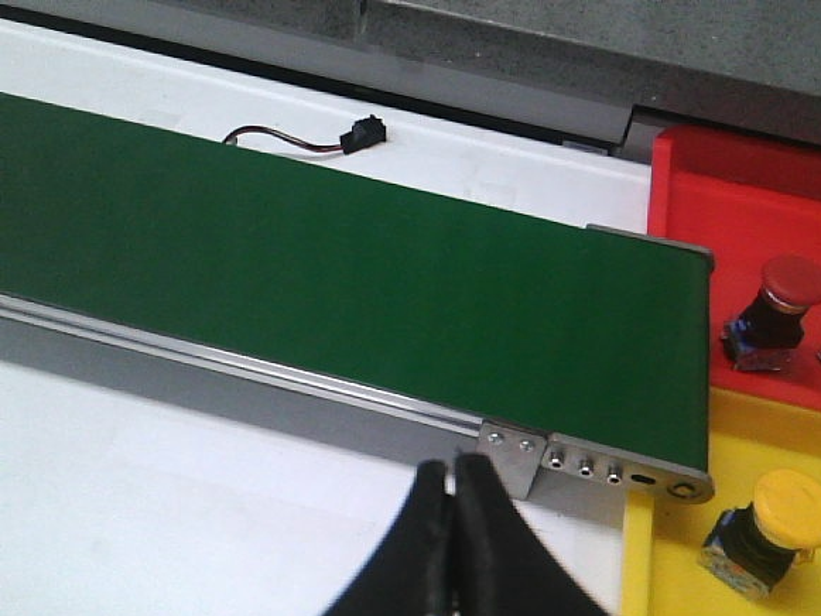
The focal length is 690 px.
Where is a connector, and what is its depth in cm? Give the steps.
Position in the image: (369, 130)
Edge pixels: (341, 143), (383, 126)
Size in the image = √((383 - 341)² + (143 - 126)²) = 45 px
Physical size ≈ 3.7 cm
Distance from the camera = focal length × physical size / size in the image = 690 × 3.7 / 45 = 56.7 cm
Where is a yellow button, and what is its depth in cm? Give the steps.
Position in the image: (796, 512)
Edge pixels: (796, 472), (796, 548)
Size in the image = 548 - 472 = 76 px
Physical size ≈ 3.4 cm
Distance from the camera = focal length × physical size / size in the image = 690 × 3.4 / 76 = 30.9 cm
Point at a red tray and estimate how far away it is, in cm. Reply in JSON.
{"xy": [752, 198], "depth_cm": 56.1}
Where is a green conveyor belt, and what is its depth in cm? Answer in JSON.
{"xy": [500, 314], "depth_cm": 37.9}
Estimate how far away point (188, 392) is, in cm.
41.4
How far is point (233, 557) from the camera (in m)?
0.357
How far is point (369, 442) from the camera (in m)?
0.403
